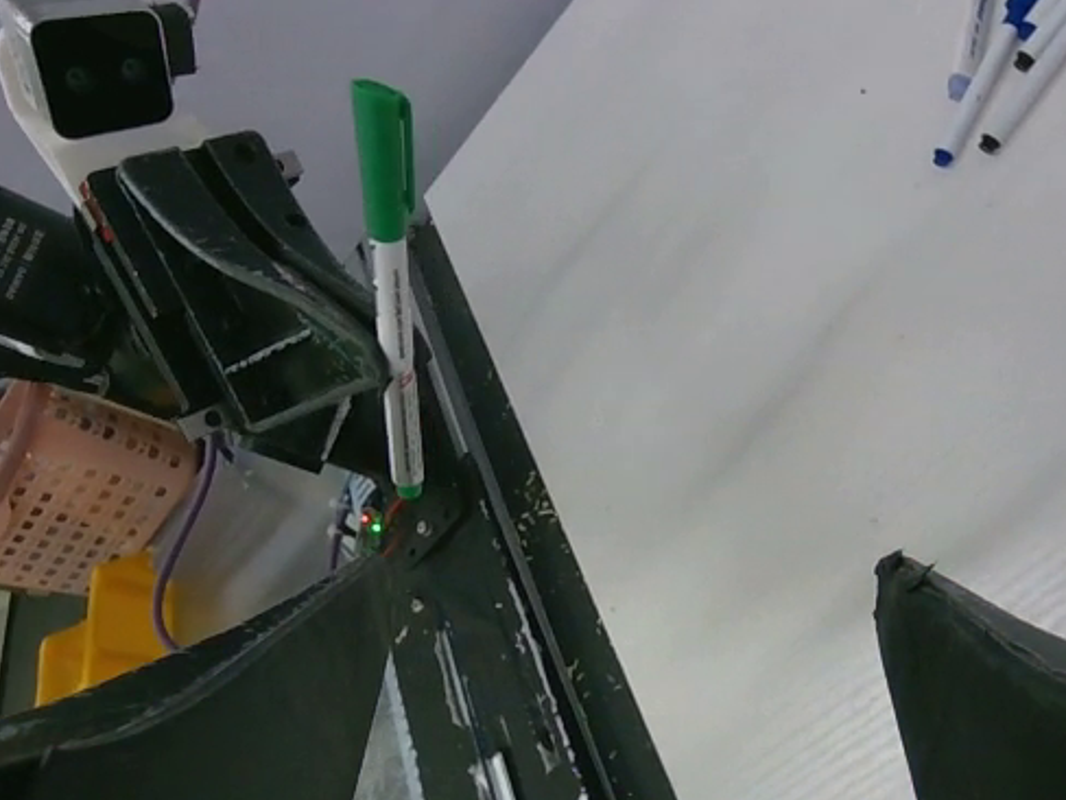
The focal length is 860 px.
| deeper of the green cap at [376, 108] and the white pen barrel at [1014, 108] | The white pen barrel |
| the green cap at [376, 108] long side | 4 centimeters |
